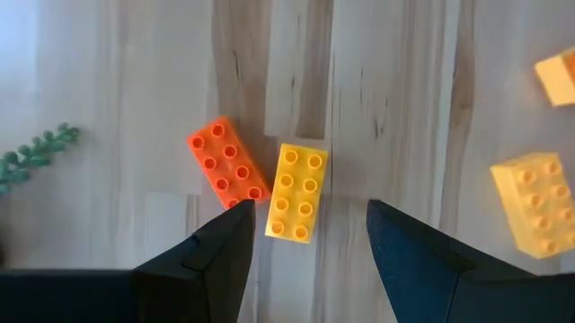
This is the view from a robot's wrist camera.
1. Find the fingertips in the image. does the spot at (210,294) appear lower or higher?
lower
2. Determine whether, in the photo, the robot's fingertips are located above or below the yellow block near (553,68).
below
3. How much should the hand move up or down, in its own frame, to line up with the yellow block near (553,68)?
up by 5 cm
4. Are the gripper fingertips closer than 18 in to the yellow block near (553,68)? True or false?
true
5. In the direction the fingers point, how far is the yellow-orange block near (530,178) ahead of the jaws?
8 cm
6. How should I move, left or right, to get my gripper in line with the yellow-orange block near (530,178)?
right
